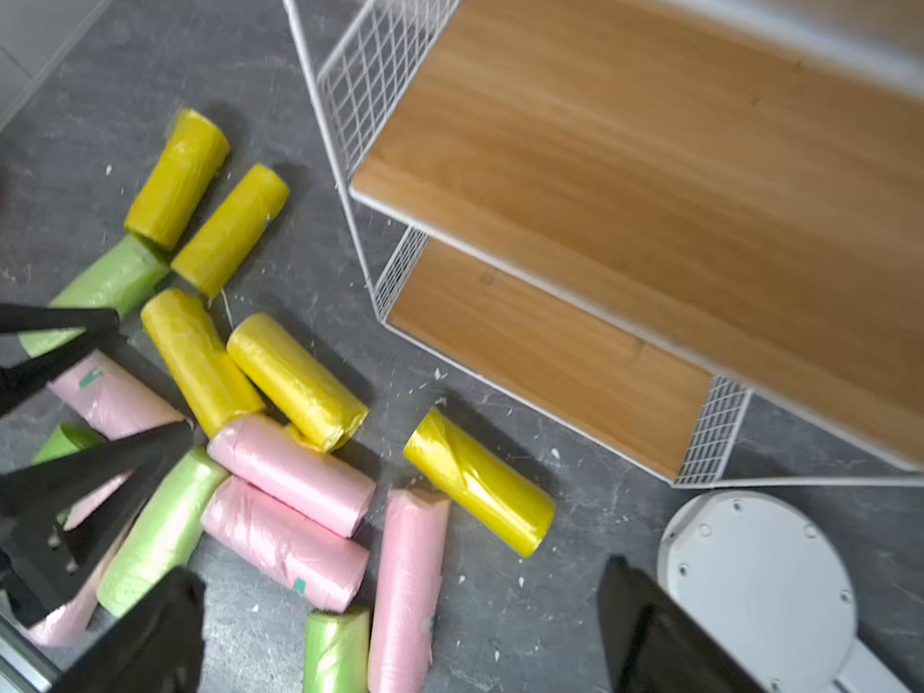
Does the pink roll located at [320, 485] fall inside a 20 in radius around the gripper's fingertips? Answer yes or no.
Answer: Yes
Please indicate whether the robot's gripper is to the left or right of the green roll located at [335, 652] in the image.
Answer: right
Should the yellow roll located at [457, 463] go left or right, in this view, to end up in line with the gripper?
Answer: left
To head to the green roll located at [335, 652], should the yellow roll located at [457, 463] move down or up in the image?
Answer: down
